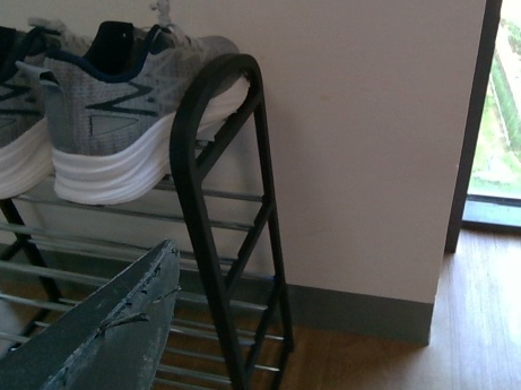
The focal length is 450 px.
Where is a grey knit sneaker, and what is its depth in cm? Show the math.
Pixel: (114, 97)
Endpoints: (57, 193), (154, 26)
Size in the image = sqrt((154 - 57)^2 + (193 - 26)^2) = 193 px
Actual size ≈ 15.6 cm
Depth = focal length * actual size / size in the image = 450 * 15.6 / 193 = 36.4 cm
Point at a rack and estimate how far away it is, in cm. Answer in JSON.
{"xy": [229, 349], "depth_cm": 48.9}
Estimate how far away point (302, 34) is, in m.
0.517
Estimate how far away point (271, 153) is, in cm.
60.4
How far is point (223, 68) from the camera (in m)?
0.411
